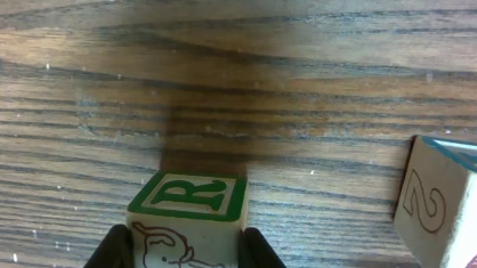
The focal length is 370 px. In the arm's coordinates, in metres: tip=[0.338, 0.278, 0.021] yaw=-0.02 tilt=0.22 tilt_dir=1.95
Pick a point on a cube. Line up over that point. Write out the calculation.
Cube: at (187, 209)
Spot straight below the gripper: (197, 247)
Offset right in the picture: about -0.002 m
Offset up in the picture: about 0.011 m
Picture right, in the arm's axes = (cos(yaw), sin(yaw)) = (cos(-0.02), sin(-0.02)) = (1.000, -0.020)
Picture up, in the arm's axes = (-sin(yaw), cos(yaw)) = (0.020, 1.000)
Move = offset right * picture right + offset up * picture up = -0.002 * (1.000, -0.020) + 0.011 * (0.020, 1.000) = (-0.002, 0.011) m
Goal = tip + move = (0.338, 0.278) + (-0.002, 0.011) = (0.336, 0.289) m
Length of the move = sqrt((-0.002)^2 + 0.011^2) = 0.011 m
Lined up already (within 0.02 m)? 0.011 < 0.02, so yes
